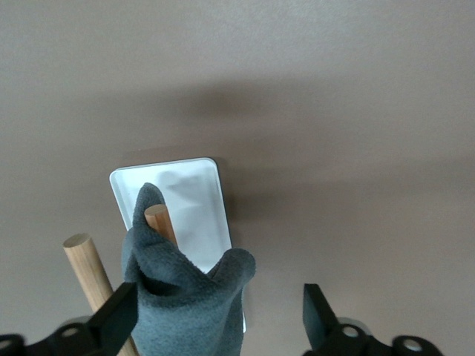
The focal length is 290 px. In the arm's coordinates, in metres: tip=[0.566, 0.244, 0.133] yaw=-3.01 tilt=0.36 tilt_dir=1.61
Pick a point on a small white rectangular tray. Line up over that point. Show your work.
Small white rectangular tray: pixel (188, 183)
Going straight down, the gripper lands at: (221, 289)
Gap right in the image ≈ -0.044 m
Gap up in the image ≈ 0.003 m
Image right, in the arm's axes = (cos(yaw), sin(yaw)) = (cos(-3.01), sin(-3.01)) = (-0.991, -0.131)
Image up, in the arm's axes = (-sin(yaw), cos(yaw)) = (0.131, -0.991)
Move = gap right × image right + gap up × image up = -0.044 × (-0.991, -0.131) + 0.003 × (0.131, -0.991) = (0.044, 0.003) m
Goal = tip + move = (0.566, 0.244) + (0.044, 0.003) = (0.610, 0.247) m
Distance to move = √(0.044² + 0.003²) = 0.044 m
Lined up before the move (within 0.02 m)? 0.044 ≥ 0.02, so no
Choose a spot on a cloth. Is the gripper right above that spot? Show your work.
Cloth: pixel (190, 308)
Going straight down, the gripper lands at: (221, 289)
Gap right in the image ≈ -0.015 m
Gap up in the image ≈ 0.002 m
Image right, in the arm's axes = (cos(yaw), sin(yaw)) = (cos(-3.01), sin(-3.01)) = (-0.991, -0.131)
Image up, in the arm's axes = (-sin(yaw), cos(yaw)) = (0.131, -0.991)
Move = gap right × image right + gap up × image up = -0.015 × (-0.991, -0.131) + 0.002 × (0.131, -0.991) = (0.015, 0.000) m
Goal = tip + move = (0.566, 0.244) + (0.015, 0.000) = (0.581, 0.244) m
Distance to move = √(0.015² + 0.000²) = 0.015 m
Lined up (within 0.02 m)? 0.015 < 0.02, so yes
